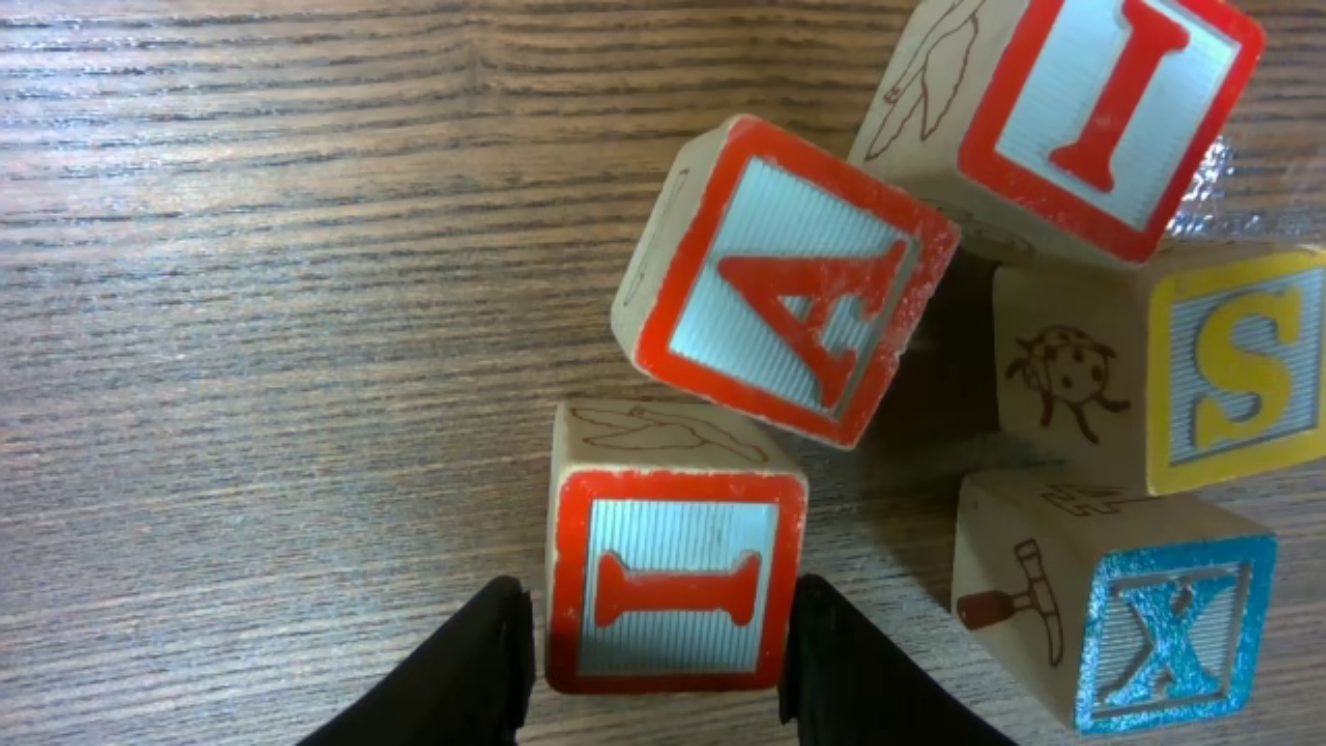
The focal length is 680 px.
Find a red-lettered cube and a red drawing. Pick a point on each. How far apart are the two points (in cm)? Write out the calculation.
Red-lettered cube: pixel (1051, 106), depth ~ 7.4 cm
Red drawing: pixel (632, 591), depth ~ 8.0 cm
Offset in the image plane ~ 7.2 cm
Depth offset = 8.0 - 7.4 = 0.6 cm
Total distance = sqrt(offset in the image plane**2 + depth offset**2) = sqrt(7.2**2 + 0.6**2) = 7.2 cm
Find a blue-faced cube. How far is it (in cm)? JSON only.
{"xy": [1111, 579], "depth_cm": 9.0}
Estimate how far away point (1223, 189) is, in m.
0.11
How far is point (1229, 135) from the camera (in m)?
0.11
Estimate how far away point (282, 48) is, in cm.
8.7
